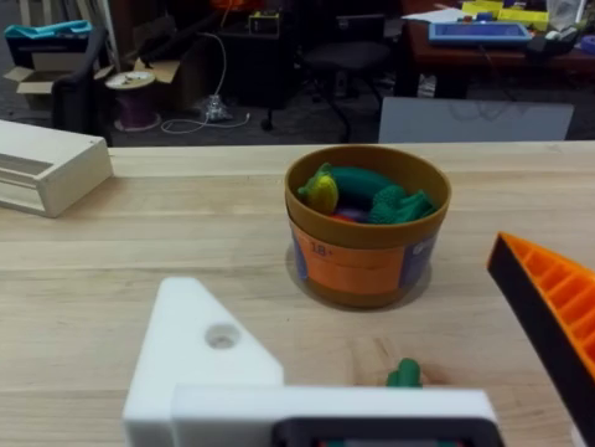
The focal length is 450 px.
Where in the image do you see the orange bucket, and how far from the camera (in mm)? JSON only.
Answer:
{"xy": [365, 253], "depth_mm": 352}

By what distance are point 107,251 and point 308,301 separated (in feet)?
0.720

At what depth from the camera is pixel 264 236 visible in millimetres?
489

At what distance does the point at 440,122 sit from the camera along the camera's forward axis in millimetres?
1567

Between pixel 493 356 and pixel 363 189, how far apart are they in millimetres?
180

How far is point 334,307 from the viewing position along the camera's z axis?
0.404 meters

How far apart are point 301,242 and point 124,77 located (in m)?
2.914

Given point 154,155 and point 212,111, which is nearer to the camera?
point 154,155

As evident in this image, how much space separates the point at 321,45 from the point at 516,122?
155.2 cm

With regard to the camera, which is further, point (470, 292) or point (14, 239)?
point (14, 239)

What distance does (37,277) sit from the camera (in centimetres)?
43.2

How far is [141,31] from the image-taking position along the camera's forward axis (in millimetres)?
3073

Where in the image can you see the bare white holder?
[197, 354]

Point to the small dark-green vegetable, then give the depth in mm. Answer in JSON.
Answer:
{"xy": [404, 371], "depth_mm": 318}

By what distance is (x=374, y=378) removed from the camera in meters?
0.345

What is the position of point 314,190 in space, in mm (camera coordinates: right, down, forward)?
(14, -27, 373)

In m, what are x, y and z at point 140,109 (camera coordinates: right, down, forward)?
(-1.014, -0.732, 2.888)

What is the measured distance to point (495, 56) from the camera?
54.88 inches

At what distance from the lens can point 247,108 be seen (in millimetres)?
3137

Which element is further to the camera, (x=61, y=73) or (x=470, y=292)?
(x=61, y=73)
